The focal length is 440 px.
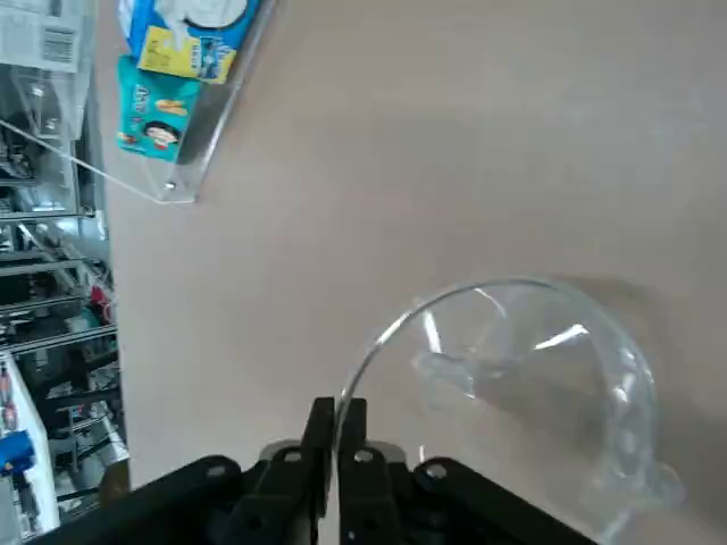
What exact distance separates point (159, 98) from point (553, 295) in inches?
11.87

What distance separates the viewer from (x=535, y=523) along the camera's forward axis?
0.085 meters

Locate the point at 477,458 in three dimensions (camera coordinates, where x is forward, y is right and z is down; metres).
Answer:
(0.237, 0.061, 0.097)

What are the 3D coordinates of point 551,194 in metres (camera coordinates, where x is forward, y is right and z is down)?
(0.188, 0.080, -0.036)

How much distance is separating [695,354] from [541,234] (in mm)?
73

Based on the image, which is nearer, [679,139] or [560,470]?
[679,139]

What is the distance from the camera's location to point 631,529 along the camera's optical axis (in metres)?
0.187

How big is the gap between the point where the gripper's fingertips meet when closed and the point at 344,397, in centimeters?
1.9

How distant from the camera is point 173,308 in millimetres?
498

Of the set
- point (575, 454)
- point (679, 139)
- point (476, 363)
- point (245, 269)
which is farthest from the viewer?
point (245, 269)

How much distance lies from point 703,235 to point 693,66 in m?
0.058

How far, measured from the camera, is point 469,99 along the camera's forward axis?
20.7 centimetres

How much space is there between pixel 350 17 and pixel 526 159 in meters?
0.137

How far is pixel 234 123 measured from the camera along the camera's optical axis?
0.351 m

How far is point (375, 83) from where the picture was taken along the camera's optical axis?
24.5 cm

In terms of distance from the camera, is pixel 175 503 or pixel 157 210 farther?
pixel 157 210

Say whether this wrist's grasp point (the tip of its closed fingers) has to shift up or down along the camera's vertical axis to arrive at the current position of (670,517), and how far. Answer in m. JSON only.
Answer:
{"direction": "down", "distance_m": 0.045}

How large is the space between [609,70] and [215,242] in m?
0.335

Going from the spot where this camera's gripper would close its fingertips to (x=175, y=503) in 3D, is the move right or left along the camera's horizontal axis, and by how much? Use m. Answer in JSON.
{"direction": "left", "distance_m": 0.032}

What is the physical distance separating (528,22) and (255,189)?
0.227 meters

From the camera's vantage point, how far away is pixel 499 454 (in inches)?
8.92

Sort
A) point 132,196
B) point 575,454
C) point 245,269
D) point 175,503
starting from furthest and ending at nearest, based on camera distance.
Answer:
point 132,196 > point 245,269 > point 575,454 > point 175,503

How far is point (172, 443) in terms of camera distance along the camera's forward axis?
1.877 ft

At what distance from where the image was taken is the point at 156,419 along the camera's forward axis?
0.605 meters

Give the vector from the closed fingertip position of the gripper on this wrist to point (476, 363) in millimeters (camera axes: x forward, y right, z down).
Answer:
(72, 66, -7)

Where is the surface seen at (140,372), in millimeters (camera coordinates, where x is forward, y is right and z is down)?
(623, -320, 134)

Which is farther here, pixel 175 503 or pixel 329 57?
pixel 329 57
